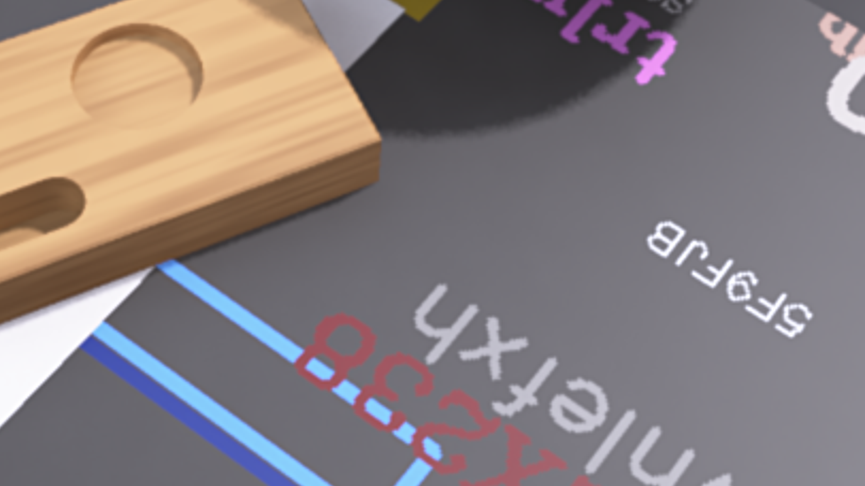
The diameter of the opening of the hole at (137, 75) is 0.022 meters.
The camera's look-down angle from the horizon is 59°.
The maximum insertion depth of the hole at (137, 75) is 0.003 meters.
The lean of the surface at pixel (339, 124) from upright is 90°.
